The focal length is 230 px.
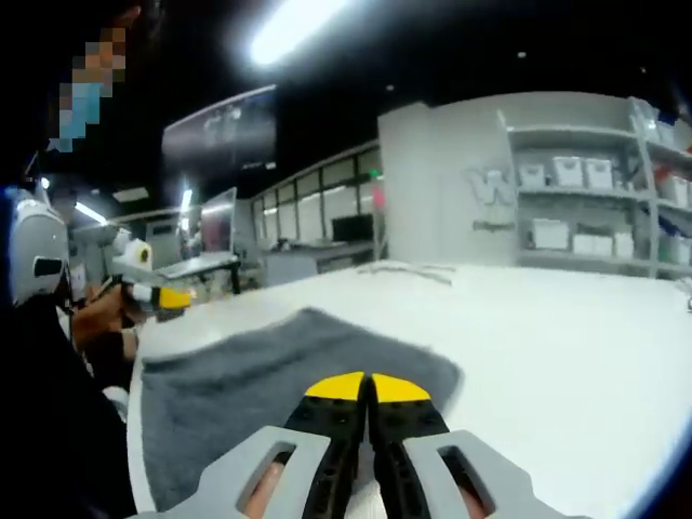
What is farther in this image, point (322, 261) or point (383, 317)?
point (322, 261)

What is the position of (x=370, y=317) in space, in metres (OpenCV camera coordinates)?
(0.023, 0.105, 0.492)

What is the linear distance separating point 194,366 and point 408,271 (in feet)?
2.779

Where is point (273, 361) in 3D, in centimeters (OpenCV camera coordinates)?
(-12.0, 12.7, 28.1)

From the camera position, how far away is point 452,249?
2935 mm

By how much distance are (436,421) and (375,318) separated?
418 mm

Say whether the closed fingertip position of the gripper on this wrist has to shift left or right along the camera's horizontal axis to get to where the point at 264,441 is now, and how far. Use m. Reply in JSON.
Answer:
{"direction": "left", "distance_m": 0.041}

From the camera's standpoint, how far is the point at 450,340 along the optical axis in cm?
35.0

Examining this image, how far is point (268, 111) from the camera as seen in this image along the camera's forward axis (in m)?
0.639

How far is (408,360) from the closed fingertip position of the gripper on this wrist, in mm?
181

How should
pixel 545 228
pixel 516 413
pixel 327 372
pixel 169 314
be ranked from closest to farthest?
1. pixel 516 413
2. pixel 327 372
3. pixel 169 314
4. pixel 545 228

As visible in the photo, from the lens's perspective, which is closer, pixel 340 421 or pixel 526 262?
pixel 340 421

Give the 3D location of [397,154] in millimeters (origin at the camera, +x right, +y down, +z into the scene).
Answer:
(533, -1647, 2955)

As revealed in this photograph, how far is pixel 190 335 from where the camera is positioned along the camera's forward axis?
39.1cm

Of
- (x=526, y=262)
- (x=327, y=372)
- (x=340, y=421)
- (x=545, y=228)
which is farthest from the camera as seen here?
(x=526, y=262)

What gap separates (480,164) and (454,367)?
3.011m

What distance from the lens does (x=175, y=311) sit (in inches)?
19.52

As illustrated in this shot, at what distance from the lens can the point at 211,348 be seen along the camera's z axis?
0.302 meters

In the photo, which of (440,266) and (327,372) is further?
(440,266)

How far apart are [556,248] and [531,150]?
1195mm

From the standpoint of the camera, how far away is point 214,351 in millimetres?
294

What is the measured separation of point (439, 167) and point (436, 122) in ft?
2.252

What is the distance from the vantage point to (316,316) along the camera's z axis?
0.430 m

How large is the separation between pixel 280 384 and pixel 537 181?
2.525m

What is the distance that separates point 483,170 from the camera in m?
2.442

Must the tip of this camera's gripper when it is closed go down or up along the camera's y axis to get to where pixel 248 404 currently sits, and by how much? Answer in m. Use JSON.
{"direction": "down", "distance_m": 0.094}

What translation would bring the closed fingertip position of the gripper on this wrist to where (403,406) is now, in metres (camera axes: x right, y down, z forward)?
(0.006, -0.002, -0.051)
